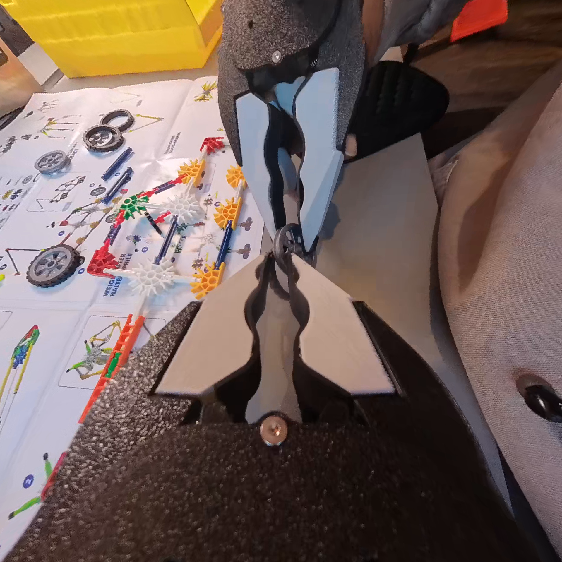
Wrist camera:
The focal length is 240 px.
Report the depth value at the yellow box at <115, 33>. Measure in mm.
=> ~352 millimetres
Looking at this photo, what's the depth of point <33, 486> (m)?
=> ~0.147 metres
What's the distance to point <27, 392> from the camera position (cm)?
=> ~17.5 centimetres
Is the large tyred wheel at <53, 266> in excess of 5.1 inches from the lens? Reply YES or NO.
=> YES
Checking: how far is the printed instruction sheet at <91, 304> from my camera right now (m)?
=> ~0.205 metres
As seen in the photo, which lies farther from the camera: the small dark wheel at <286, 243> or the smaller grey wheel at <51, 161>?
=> the smaller grey wheel
